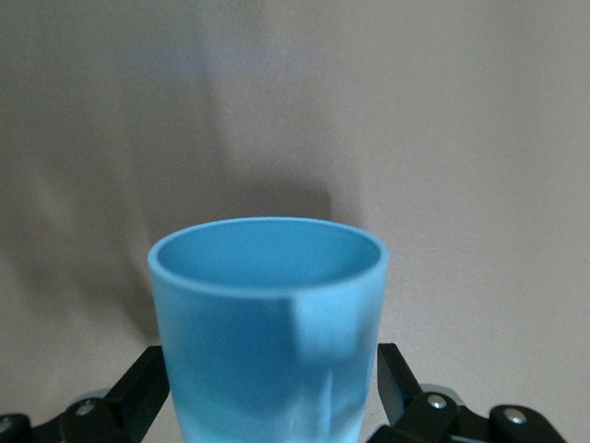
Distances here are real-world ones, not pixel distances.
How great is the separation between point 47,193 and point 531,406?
10.50 inches

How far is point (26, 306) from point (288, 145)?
13.2cm

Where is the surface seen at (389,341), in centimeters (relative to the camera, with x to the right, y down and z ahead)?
(4.6, 6.0, 17.9)

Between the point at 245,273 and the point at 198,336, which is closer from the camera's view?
the point at 198,336

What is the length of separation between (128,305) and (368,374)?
0.108 metres

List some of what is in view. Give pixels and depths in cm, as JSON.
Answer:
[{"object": "cup", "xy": [267, 314], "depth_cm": 10.2}]

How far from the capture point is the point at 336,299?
0.112 meters

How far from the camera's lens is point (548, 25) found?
0.554 feet

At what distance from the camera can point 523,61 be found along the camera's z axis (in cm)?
17.0

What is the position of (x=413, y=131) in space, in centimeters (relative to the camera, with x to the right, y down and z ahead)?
(5.4, -4.2, 16.5)

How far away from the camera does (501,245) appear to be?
0.586 feet

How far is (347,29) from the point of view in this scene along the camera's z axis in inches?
6.17

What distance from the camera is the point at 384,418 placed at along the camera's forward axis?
187 millimetres

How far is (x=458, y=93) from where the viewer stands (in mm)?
166

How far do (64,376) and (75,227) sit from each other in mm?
66

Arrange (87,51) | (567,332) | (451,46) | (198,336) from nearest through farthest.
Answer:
(198,336) → (87,51) → (451,46) → (567,332)

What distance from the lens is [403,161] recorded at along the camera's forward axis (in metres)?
0.166

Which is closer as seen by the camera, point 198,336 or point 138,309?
point 198,336
